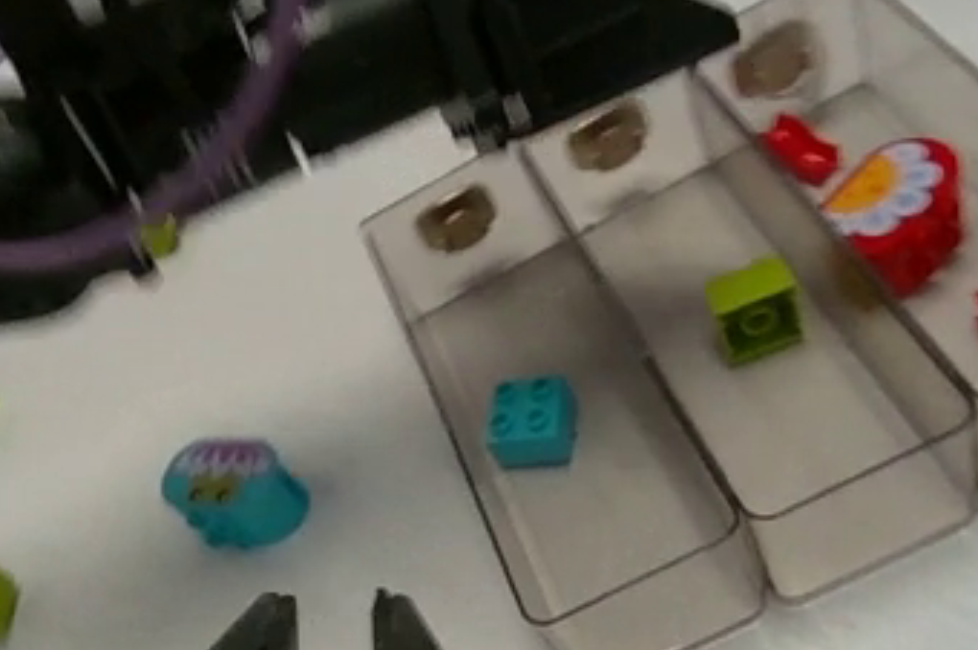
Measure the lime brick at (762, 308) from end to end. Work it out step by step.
Actual span ≈ 3.3 cm
Edges: (715, 324), (797, 297)
Span in the image = sqrt((797 - 715)^2 + (324 - 297)^2) = 86 px
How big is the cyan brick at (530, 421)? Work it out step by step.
Actual span ≈ 3.7 cm
Edges: (530, 378), (530, 467)
Span in the image = 467 - 378 = 89 px
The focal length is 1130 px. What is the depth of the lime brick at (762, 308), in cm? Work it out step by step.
Depth = focal length * actual span / span in the image = 1130 * 3.3 / 86 = 43.4 cm
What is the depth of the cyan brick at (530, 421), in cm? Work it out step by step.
Depth = focal length * actual span / span in the image = 1130 * 3.7 / 89 = 47.0 cm
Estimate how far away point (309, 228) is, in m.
0.63
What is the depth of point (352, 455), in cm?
52.8
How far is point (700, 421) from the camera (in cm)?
45.6
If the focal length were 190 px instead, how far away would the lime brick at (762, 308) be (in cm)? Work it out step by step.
Depth = focal length * actual span / span in the image = 190 * 3.3 / 86 = 7.3 cm
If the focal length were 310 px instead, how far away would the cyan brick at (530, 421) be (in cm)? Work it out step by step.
Depth = focal length * actual span / span in the image = 310 * 3.7 / 89 = 12.9 cm
